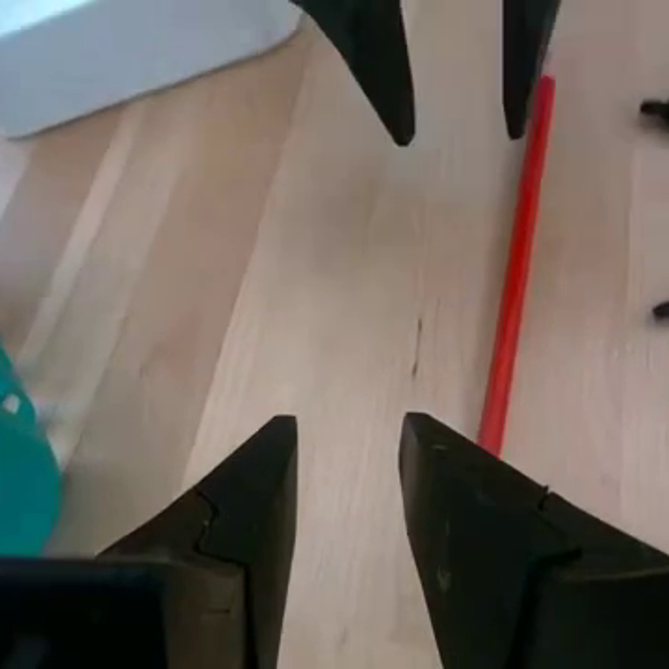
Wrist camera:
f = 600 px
To retreat from the thin red pencil at (493, 426), should a gripper at the image's centre head right or left in the picture? Answer: Left.
To reach the thin red pencil at (493, 426) from the image centre, should the gripper move away from or towards the image's right edge? Answer: Towards.
